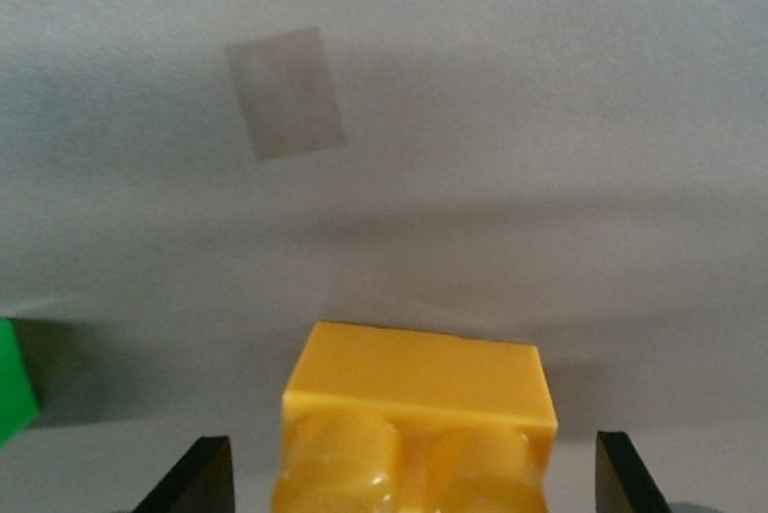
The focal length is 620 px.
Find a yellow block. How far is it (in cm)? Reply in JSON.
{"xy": [430, 428], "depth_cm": 14.4}
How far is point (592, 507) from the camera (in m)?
0.19
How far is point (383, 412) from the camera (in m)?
0.14
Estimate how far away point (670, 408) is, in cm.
18.4
